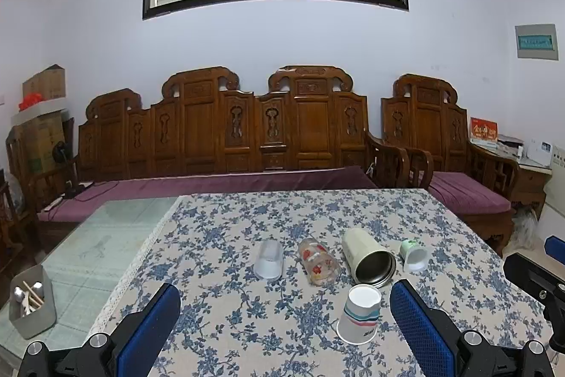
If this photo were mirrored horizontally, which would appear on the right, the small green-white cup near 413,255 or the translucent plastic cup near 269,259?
the translucent plastic cup
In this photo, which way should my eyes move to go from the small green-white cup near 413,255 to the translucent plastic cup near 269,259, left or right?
left
